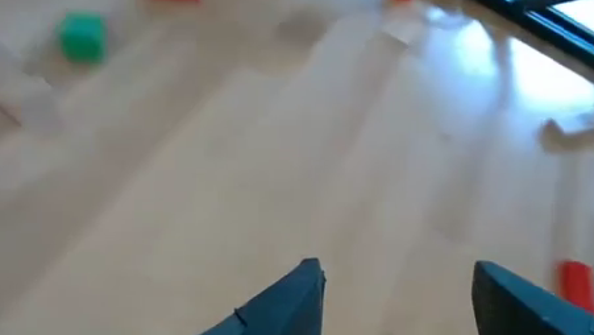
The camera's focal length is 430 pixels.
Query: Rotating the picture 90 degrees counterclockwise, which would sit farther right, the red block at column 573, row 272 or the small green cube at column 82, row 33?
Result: the red block
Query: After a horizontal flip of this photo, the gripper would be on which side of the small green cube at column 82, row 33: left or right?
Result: left
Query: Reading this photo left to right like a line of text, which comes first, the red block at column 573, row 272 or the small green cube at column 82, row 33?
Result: the small green cube
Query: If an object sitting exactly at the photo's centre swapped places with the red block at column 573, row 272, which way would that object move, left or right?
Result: right
